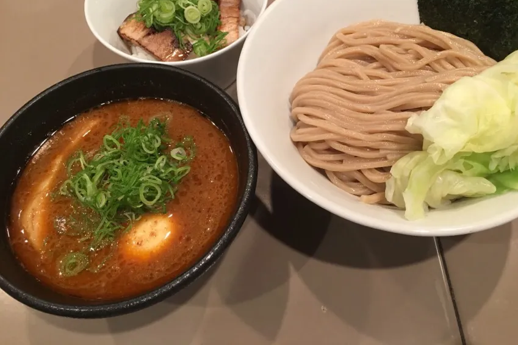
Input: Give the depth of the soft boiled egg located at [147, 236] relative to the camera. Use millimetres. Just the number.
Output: 366
